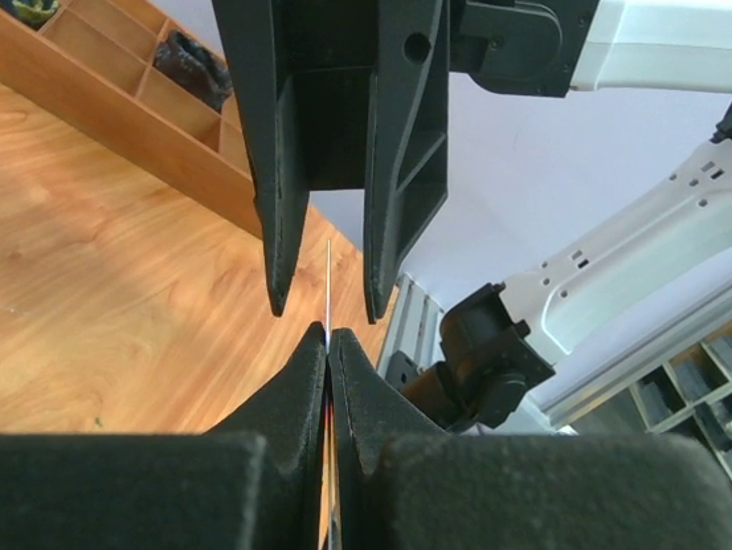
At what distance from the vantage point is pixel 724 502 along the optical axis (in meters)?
0.033

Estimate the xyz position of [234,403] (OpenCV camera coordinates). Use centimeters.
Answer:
(-9.0, 8.8, 38.7)

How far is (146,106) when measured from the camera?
0.464m

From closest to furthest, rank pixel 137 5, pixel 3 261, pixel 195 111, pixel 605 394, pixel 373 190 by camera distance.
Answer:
pixel 373 190, pixel 3 261, pixel 195 111, pixel 137 5, pixel 605 394

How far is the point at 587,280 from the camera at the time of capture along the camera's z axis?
0.422 meters

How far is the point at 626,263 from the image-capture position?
410mm

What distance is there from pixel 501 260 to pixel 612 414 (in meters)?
4.365

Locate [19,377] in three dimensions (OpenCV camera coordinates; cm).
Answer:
(-17.8, 5.2, 28.4)

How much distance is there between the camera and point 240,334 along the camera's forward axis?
443 mm

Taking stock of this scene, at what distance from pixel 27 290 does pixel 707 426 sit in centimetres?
515.2

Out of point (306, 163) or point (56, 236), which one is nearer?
point (306, 163)

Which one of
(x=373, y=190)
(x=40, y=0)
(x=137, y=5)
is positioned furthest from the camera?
(x=137, y=5)

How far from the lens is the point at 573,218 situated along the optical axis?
2.471 feet

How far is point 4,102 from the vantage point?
416 mm

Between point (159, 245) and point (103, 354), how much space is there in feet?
0.422

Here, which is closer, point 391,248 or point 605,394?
point 391,248

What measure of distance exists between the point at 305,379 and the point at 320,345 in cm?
2.5

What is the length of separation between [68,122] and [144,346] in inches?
8.72

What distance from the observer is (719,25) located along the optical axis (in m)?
0.301

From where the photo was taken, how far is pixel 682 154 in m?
0.701

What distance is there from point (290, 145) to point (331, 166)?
0.033 metres

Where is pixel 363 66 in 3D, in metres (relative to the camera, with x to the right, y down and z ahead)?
(-0.001, -0.073, 0.199)

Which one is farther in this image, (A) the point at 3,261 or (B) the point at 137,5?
(B) the point at 137,5
